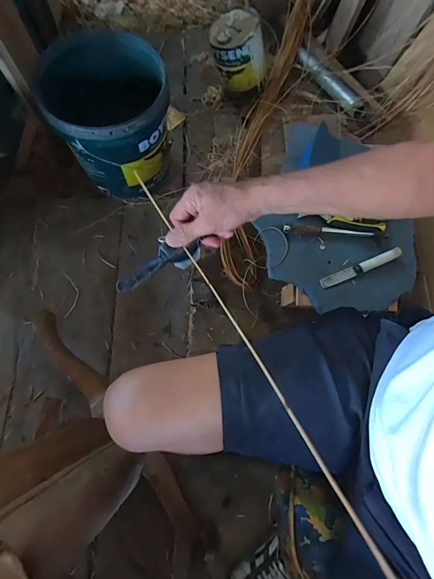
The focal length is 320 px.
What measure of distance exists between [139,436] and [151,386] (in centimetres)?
6.4

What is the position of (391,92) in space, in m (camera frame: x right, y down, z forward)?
(0.505, -0.569, 0.927)

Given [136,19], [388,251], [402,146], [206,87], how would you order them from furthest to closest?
[136,19], [206,87], [388,251], [402,146]

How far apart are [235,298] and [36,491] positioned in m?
0.629

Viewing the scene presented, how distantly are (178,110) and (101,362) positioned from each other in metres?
0.877

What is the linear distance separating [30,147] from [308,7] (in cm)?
110.4

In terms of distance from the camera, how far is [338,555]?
1.421 feet

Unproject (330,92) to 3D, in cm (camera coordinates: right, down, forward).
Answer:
(38.2, -66.4, 108.4)

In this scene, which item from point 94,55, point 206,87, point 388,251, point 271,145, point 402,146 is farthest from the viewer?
point 206,87

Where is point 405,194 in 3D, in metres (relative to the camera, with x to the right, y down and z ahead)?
(0.210, -0.106, 0.358)

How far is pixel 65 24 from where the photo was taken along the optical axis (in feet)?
4.346

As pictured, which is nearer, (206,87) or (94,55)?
(94,55)

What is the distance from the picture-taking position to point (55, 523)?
1.237ft

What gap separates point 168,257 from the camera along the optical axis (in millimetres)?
434

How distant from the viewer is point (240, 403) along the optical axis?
1.253 ft

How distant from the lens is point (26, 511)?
350mm

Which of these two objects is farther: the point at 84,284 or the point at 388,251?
the point at 84,284

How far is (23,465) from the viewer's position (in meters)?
0.379

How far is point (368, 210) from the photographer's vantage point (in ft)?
1.273

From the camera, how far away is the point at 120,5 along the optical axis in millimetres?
1444

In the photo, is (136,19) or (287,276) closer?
(287,276)

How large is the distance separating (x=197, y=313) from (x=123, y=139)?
0.466 m

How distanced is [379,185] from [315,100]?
918mm
